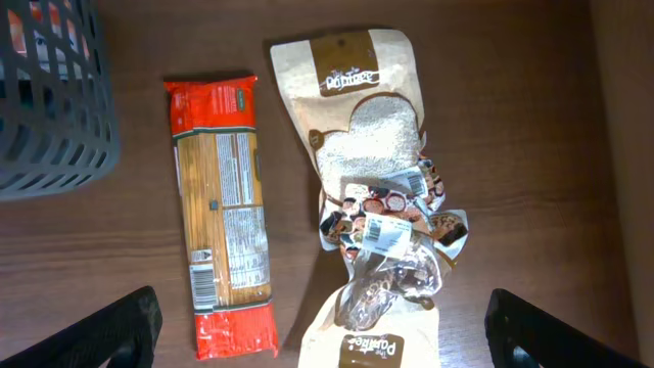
1. Should someone behind the camera, looking the same way, grab the barcode label at (202, 285) with their left or right hand to avoid reaching across their body?
Left.
2. In a coordinate system for this image where y increases upward, would the barcode label at (202, 285) get a higher y value than the orange-topped packet at (212, 106)?
No.
3. Is the strip of image to the left of the barcode label at (202, 285) wider than the strip to its right?
No.
